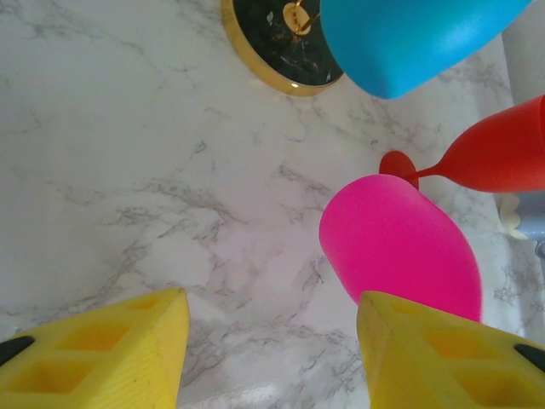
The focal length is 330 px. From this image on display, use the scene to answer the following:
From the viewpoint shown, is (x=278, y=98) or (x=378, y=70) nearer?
(x=378, y=70)

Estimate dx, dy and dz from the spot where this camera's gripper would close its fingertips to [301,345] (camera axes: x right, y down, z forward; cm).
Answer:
(2.7, 10.4, 21.7)

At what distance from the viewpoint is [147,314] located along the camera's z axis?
0.07 meters

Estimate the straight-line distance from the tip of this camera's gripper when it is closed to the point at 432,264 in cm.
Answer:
10.5

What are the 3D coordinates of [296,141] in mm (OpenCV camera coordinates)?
(26, -65, 348)

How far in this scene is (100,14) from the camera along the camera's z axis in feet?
0.87

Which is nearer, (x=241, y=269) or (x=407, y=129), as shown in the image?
(x=241, y=269)

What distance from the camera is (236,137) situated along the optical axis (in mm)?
311

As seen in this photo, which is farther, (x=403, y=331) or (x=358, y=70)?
(x=358, y=70)

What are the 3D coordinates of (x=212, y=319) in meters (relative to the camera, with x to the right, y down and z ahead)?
(-0.048, 0.096, 0.272)

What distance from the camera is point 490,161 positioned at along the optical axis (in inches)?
11.93

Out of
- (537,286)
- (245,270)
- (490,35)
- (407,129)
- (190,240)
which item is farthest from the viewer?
(537,286)

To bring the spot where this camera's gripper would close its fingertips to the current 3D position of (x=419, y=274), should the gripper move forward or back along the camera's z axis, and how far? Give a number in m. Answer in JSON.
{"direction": "forward", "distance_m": 0.070}

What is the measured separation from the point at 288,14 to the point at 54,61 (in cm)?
22.3

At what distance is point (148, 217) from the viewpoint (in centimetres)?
25.9

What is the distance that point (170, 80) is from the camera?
11.26 inches

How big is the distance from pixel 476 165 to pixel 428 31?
20.6 cm

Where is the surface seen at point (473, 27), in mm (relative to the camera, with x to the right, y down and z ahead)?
(93, -81, 152)

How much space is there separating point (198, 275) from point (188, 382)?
81 millimetres

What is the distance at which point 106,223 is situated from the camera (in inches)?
9.56

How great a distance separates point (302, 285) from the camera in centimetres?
32.3

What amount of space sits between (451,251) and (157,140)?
225mm

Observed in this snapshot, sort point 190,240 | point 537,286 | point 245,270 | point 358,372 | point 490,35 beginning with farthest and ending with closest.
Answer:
point 537,286, point 358,372, point 245,270, point 190,240, point 490,35

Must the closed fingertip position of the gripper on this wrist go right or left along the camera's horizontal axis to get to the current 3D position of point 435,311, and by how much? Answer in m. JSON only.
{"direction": "right", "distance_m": 0.037}

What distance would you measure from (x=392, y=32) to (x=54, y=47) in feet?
0.77

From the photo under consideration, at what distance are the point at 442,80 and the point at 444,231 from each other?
0.45 meters

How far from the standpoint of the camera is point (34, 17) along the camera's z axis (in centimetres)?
23.9
